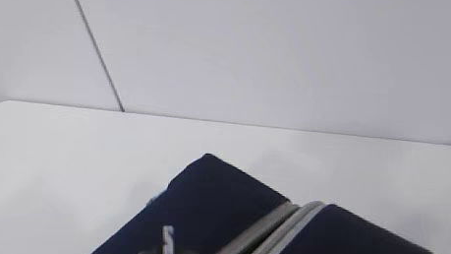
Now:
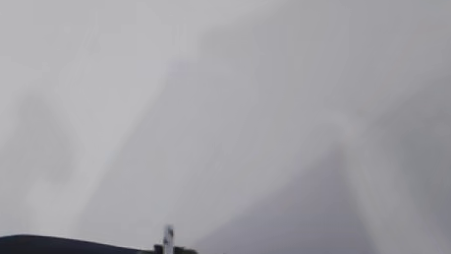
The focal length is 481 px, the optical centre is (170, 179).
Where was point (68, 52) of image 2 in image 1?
[144, 174]
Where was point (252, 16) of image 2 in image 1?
[290, 173]
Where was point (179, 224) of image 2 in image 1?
out of view
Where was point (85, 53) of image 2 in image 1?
[158, 177]
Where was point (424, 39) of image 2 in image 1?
[416, 210]
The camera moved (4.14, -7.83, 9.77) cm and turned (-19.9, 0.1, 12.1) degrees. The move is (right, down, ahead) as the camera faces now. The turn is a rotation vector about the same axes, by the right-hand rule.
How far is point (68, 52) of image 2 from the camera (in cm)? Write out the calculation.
In image 1: (144, 174)
Lens distortion: small
Without the rotation = (144, 174) rotated by (19.9, -0.1, -12.1) degrees = (122, 7)
Shift in x = 122 - 68 = 54 px
Pixels from centre = 122 - 170 = -48 px
Depth = (focal length · move right - pixels from centre · move ahead) / shift = (481 · 4.14 - (-48) · 9.77) / 54 = (1991.34 - (-468.96)) / 54 = 2460.3 / 54 = 45.6 cm
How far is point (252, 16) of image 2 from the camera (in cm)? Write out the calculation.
In image 1: (290, 173)
Lens distortion: small
Without the rotation = (290, 173) rotated by (19.9, -0.1, -12.1) degrees = (276, -29)
Shift in y = -29 - 16 = -45 px
Pixels from centre = -29 - 179 = -208 px
Depth = (focal length · move down - pixels from centre · move ahead) / shift = (481 · (-7.83) - (-208) · 9.77) / (-45) = (-3766.23 - (-2032.16)) / (-45) = -1734.07 / (-45) = 38.5 cm
